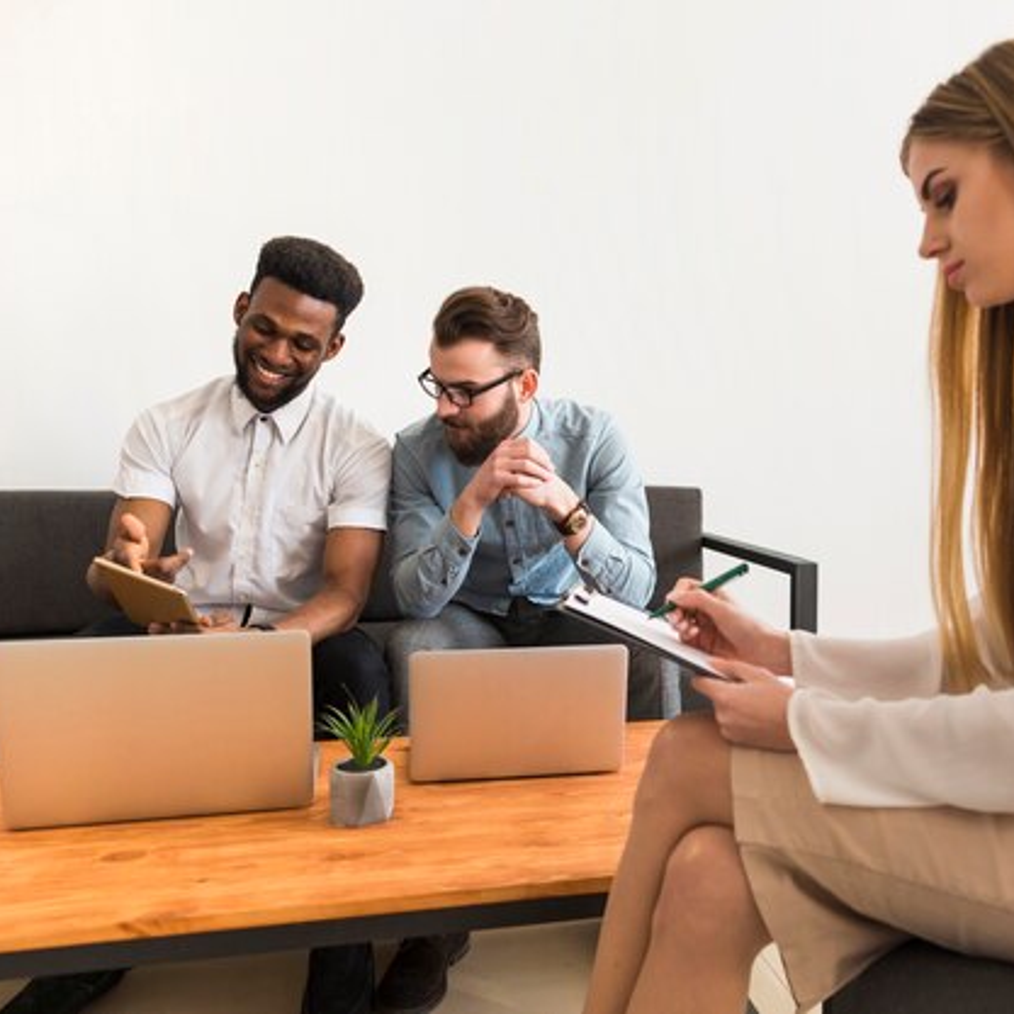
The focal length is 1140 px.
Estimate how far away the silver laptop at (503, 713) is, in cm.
150.5
